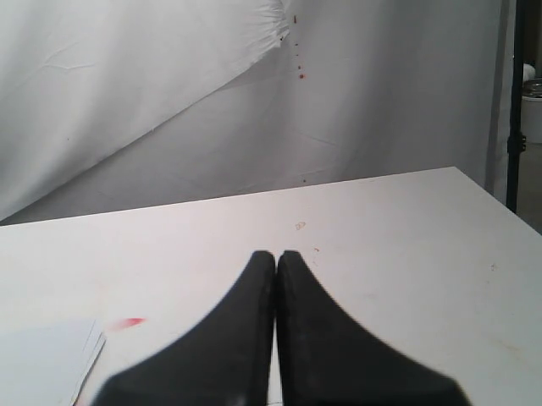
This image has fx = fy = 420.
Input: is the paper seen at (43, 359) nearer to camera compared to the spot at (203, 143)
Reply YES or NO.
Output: YES.
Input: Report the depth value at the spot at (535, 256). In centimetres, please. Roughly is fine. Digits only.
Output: 47
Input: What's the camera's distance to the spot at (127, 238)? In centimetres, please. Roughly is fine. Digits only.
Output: 62
